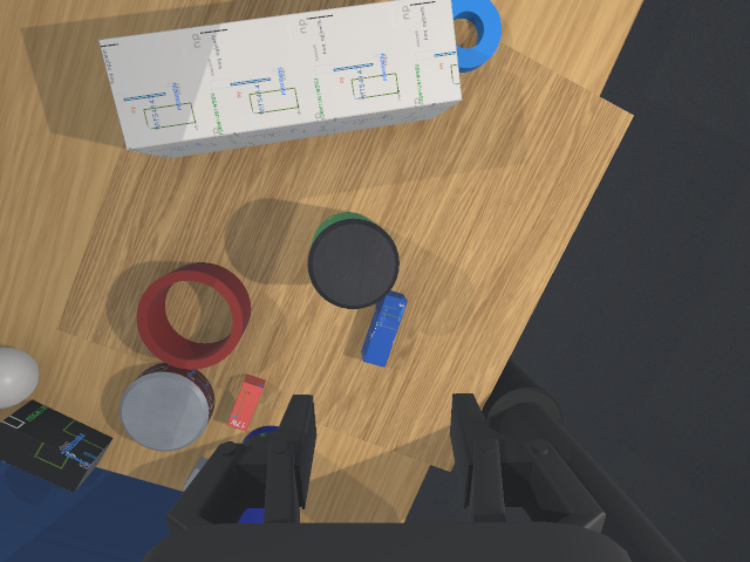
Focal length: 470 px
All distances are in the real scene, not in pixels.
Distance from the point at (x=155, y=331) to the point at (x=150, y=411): 8.3 cm
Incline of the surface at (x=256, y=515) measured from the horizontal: 62 deg
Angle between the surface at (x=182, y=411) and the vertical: 90 deg
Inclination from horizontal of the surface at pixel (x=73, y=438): 90 deg
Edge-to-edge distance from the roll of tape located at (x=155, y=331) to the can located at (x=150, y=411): 1.5 cm
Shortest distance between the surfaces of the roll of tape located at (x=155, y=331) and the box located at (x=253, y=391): 3.5 cm
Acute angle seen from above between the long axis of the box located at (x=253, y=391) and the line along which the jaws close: 67 deg
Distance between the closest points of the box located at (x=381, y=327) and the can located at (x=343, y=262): 1.8 cm
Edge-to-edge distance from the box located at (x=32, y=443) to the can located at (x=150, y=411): 3.5 cm
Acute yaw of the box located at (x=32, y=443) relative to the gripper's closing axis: 33 deg
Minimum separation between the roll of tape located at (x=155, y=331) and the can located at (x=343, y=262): 7.5 cm
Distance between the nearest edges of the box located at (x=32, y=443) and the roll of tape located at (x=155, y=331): 12.6 cm
